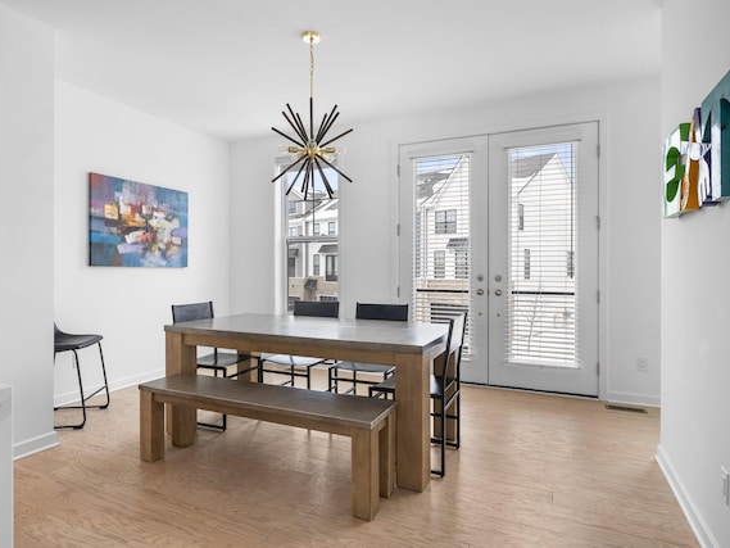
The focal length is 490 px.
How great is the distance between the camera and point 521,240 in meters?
4.32

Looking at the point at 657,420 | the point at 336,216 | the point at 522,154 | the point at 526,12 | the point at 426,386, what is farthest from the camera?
the point at 336,216

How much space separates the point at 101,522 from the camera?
6.87 feet

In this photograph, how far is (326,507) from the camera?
2271 mm

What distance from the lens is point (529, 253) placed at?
4.30 m

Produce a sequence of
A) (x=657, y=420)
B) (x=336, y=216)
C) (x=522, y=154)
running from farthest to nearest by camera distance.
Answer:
(x=336, y=216) > (x=522, y=154) > (x=657, y=420)

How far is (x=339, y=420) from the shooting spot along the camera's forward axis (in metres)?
2.22

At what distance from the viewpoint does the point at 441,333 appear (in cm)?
284

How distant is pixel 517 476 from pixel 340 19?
2.83 metres

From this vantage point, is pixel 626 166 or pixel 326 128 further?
pixel 626 166

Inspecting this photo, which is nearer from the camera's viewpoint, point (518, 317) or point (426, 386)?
point (426, 386)

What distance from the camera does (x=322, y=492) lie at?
2424 mm

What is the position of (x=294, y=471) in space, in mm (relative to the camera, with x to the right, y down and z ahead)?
(-388, 1084, 2653)

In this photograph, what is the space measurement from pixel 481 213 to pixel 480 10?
190 cm

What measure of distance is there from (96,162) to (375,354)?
315 centimetres

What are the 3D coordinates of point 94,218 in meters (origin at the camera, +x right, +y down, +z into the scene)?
(-2.29, -0.47, 4.03)

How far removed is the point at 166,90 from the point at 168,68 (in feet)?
1.58

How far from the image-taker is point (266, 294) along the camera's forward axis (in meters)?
5.50

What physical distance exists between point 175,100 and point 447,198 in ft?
8.63

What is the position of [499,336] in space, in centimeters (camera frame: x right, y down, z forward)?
(121, 56, 440)

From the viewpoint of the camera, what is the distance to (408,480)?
96.9 inches

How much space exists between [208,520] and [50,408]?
5.11 feet
